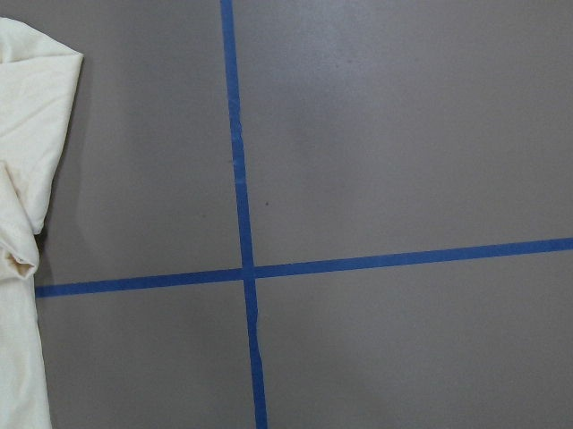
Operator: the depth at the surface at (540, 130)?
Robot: 34.3 centimetres
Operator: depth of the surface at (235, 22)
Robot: 35.2 centimetres
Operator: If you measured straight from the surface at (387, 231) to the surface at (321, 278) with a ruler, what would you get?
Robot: 6.8 centimetres
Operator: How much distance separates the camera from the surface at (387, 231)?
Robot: 34.7 centimetres
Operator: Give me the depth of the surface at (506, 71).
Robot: 34.4 centimetres
